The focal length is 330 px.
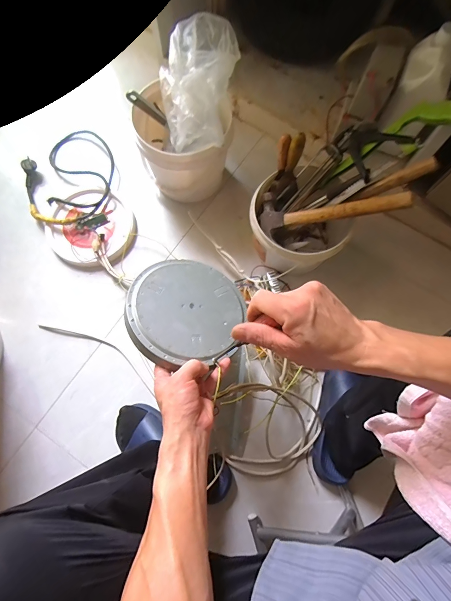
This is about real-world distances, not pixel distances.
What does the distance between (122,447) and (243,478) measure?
27.2cm

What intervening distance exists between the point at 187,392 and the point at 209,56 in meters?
0.670

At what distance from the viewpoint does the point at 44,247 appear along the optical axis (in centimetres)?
83.5

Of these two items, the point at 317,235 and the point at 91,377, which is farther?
the point at 317,235

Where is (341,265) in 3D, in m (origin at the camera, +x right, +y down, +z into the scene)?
(0.301, -0.091, 0.842)

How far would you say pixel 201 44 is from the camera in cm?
69.6

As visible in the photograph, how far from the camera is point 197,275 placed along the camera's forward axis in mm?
553

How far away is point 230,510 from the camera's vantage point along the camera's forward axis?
0.689 m

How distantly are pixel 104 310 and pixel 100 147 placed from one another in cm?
47.5

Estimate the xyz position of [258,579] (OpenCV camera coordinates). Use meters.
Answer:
(0.037, 0.306, 0.357)

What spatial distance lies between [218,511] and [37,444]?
425 mm

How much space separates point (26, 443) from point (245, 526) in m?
0.510

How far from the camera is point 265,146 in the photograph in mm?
902

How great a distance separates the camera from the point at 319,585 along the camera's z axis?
334mm

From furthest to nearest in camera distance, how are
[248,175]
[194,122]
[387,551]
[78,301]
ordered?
[248,175] > [78,301] > [194,122] > [387,551]

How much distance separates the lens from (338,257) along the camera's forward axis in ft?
2.761

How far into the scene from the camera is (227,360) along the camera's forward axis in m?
0.484

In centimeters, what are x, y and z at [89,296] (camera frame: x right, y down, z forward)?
(-33.9, -1.1, 81.3)

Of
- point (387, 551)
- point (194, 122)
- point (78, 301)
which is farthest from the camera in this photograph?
point (78, 301)

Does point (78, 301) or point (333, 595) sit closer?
point (333, 595)

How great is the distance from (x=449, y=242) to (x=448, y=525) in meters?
0.729

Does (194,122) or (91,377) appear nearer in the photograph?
(194,122)

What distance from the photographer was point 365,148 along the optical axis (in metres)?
0.694
